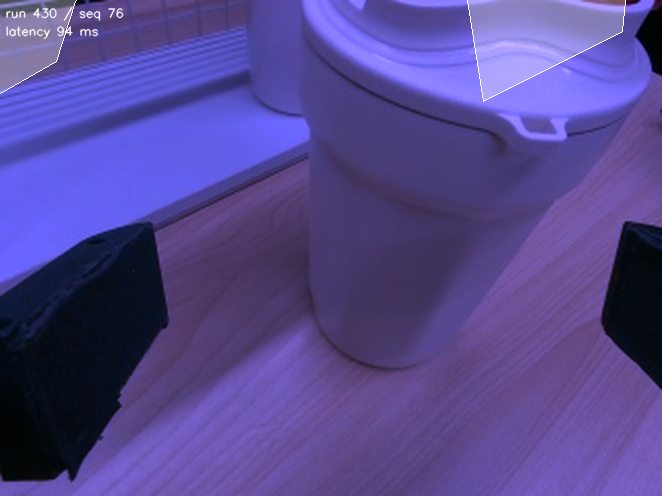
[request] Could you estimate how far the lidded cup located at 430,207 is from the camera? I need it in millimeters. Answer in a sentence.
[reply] It's 116 mm away.
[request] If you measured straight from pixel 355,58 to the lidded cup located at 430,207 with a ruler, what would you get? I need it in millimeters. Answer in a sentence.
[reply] It comes to 41 mm.
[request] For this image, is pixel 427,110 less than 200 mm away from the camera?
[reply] yes
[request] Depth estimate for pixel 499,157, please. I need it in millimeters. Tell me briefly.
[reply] 98 mm or so.
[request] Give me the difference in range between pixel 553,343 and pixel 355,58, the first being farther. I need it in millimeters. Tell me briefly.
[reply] 123 mm behind.
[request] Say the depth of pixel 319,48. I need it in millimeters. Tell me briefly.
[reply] 105 mm from the camera.
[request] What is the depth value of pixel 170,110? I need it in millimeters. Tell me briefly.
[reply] 289 mm, roughly.
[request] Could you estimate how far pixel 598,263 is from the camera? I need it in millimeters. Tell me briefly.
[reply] 260 mm, roughly.
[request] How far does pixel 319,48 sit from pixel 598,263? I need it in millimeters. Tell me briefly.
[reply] About 232 mm, straight-line.
